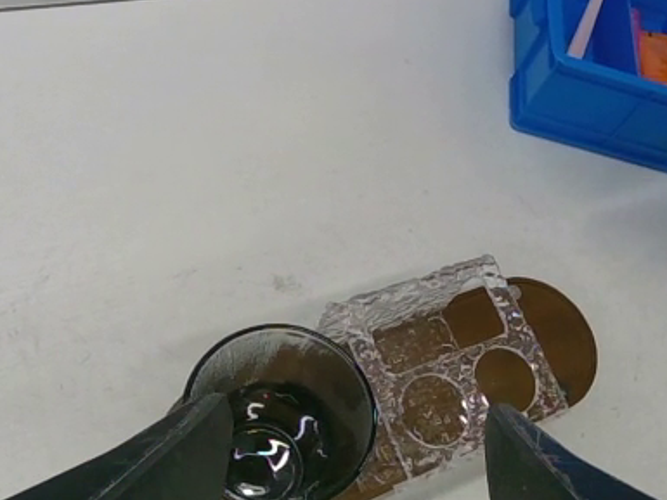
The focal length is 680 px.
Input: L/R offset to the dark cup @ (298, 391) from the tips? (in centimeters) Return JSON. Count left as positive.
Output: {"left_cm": 3.5}
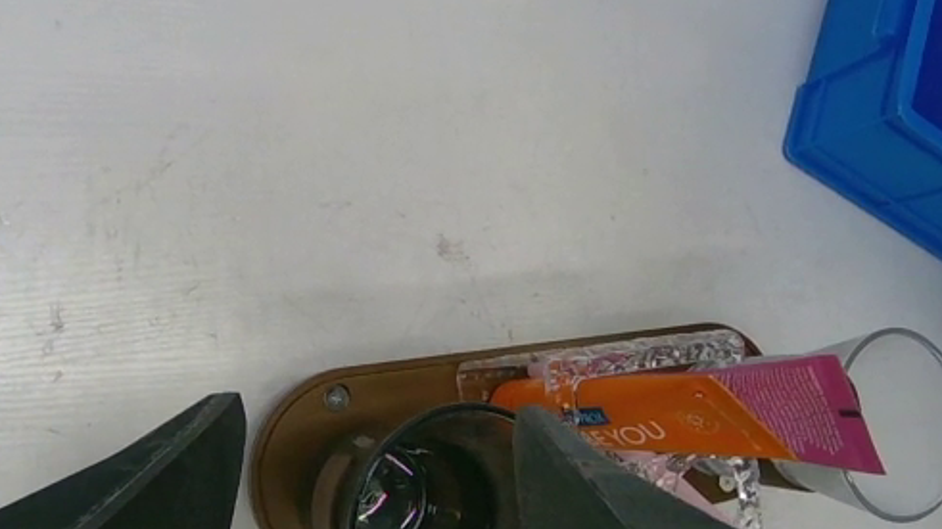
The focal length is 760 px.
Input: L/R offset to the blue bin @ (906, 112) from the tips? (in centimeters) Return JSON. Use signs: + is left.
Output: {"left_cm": -28.2}
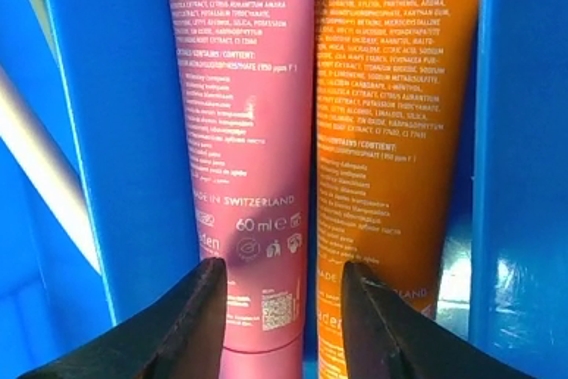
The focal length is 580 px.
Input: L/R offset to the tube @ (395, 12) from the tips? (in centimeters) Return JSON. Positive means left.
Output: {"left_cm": -2.7}
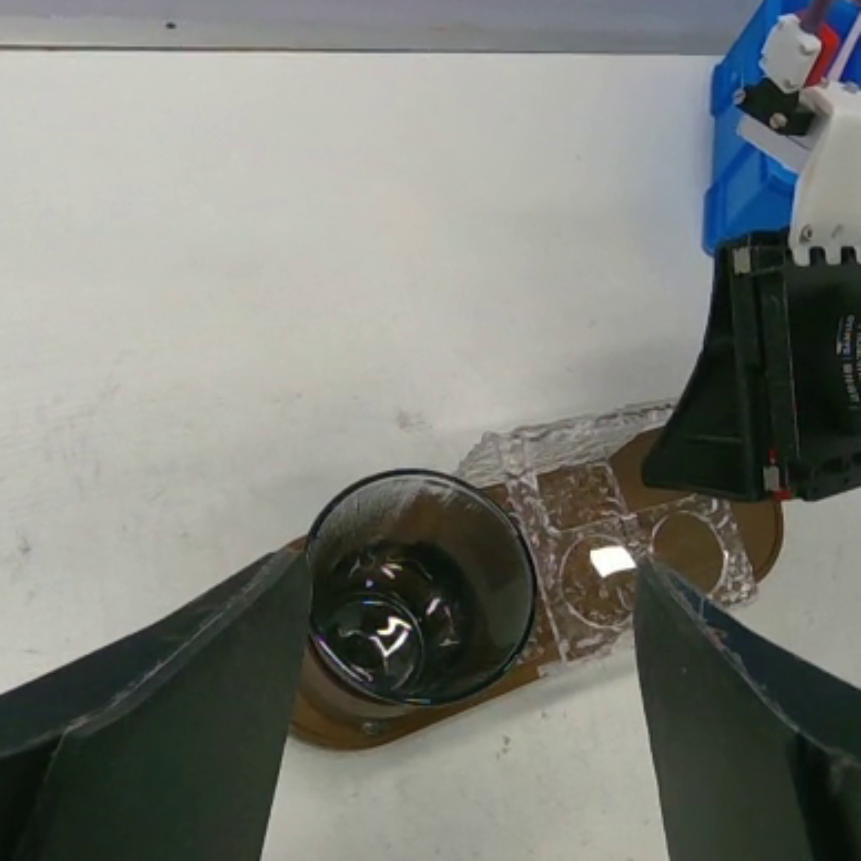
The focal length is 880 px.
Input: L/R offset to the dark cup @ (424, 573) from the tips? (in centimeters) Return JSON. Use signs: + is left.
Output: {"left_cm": 2.5}
